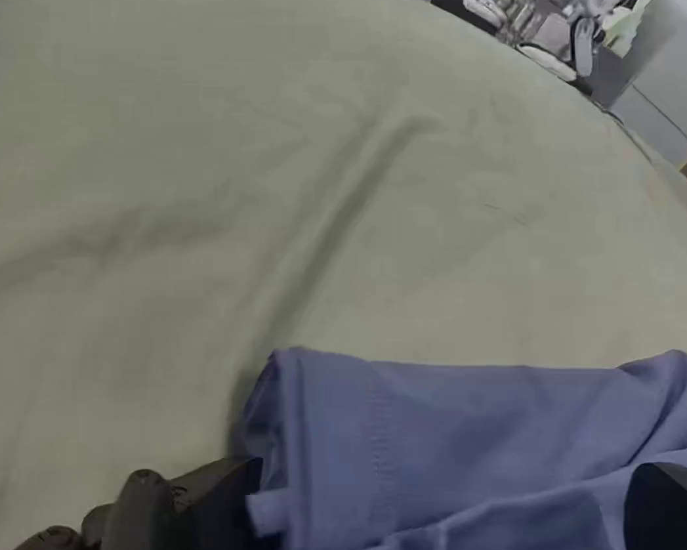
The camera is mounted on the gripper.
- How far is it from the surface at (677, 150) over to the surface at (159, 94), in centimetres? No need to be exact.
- 375 cm
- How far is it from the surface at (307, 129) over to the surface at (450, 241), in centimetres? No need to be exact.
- 10 cm
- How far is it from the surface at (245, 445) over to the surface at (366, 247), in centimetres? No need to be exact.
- 10 cm
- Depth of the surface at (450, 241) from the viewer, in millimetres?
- 183 mm
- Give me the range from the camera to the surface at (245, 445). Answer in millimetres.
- 98 mm
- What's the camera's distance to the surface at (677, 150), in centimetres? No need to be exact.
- 224 cm
